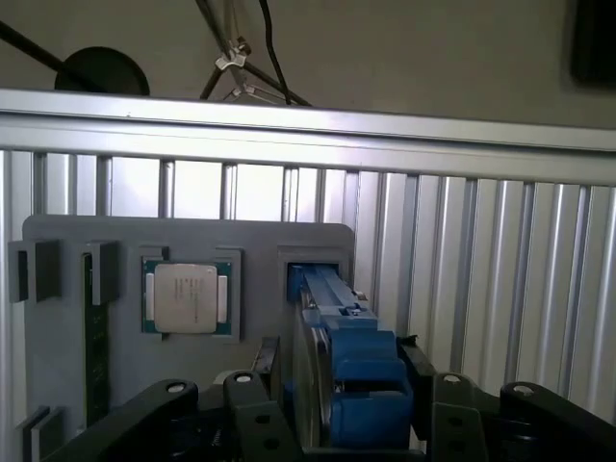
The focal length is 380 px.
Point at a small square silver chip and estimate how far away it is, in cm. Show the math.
Pixel: (185, 286)
Edges: (185, 264), (185, 332)
Size in pixels = 332 - 264 = 68 px
True size ~ 4.2 cm
Distance = focal length * true size / size in pixels = 380 * 4.2 / 68 = 23.5 cm
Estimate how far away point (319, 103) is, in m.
1.06
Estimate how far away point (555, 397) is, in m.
0.09
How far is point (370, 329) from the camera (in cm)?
10.9
